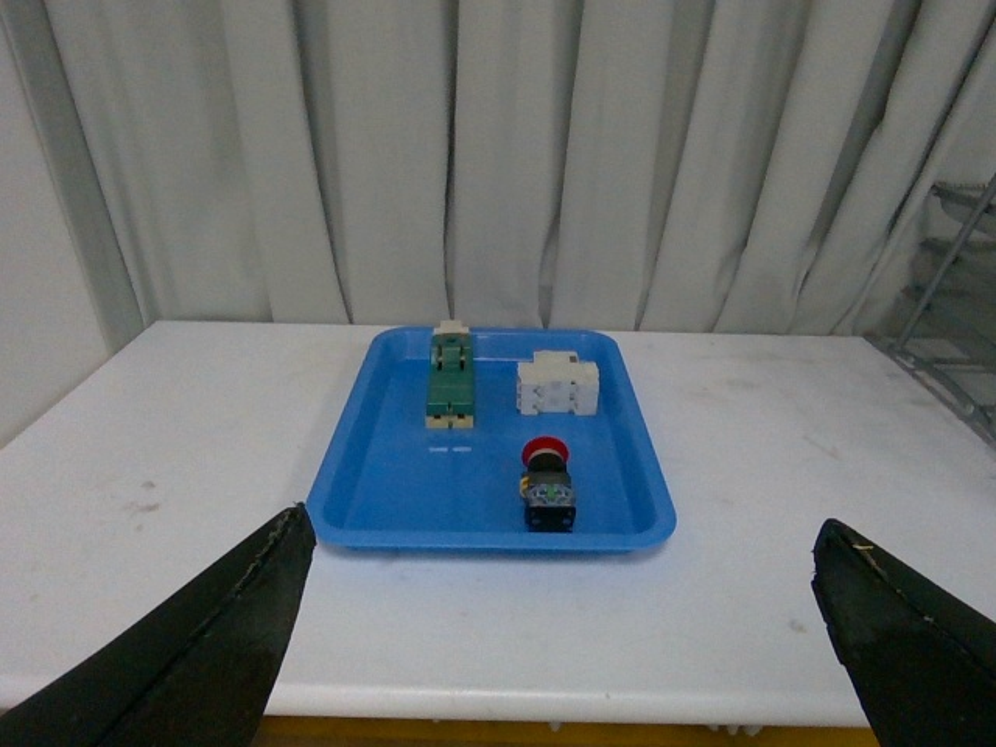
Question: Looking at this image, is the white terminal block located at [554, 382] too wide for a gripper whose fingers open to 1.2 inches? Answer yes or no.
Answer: Yes

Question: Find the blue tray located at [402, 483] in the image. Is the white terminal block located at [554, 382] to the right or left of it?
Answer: right

